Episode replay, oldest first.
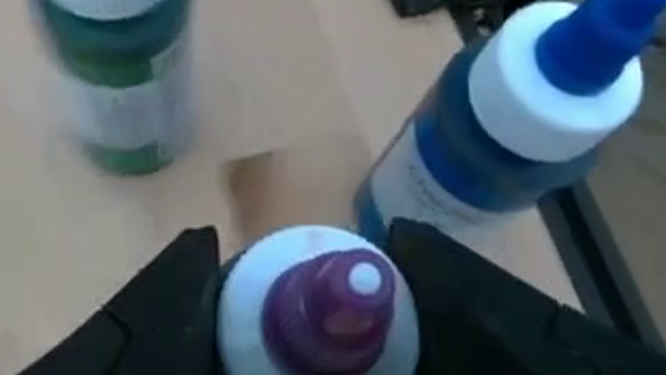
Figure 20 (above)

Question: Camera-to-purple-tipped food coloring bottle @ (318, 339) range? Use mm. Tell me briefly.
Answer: About 77 millimeters from the camera.

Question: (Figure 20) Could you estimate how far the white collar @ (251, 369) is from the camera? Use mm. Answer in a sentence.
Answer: I'd estimate 82 millimeters.

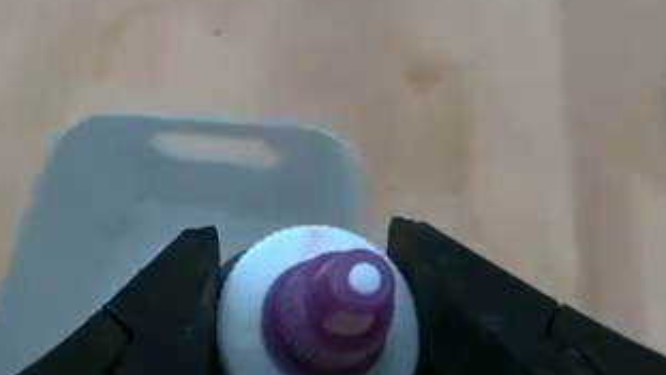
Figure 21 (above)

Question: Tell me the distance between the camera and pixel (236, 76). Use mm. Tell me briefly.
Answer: Close to 404 millimeters.

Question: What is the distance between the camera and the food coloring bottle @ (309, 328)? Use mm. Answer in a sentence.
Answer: It's 80 millimeters away.

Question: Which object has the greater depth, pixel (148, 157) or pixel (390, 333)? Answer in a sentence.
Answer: The more distant is pixel (148, 157).

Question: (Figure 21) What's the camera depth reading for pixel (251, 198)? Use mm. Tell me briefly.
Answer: Roughly 343 millimeters.

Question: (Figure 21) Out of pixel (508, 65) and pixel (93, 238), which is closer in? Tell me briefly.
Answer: Pixel (93, 238), it seems.

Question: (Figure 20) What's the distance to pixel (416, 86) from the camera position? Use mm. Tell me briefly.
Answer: Approximately 228 millimeters.

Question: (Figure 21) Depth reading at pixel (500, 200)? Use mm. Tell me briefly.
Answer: 357 millimeters.

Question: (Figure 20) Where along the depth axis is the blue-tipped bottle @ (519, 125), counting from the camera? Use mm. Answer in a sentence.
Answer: Its depth is about 127 millimeters.

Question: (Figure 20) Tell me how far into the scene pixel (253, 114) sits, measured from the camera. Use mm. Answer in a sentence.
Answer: It's roughly 213 millimeters from the lens.

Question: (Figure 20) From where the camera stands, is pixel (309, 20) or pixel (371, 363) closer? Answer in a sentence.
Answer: Pixel (371, 363) is nearer the lens.

